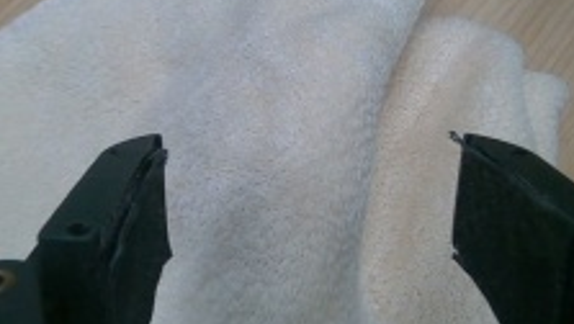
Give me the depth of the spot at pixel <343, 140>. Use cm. Approximately 24.2 cm
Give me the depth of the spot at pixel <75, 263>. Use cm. Approximately 6.8 cm
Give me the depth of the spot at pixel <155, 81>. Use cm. Approximately 24.5 cm
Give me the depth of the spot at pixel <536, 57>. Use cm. Approximately 26.5 cm
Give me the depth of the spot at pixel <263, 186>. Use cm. Approximately 23.1 cm
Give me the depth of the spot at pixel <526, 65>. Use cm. Approximately 26.3 cm
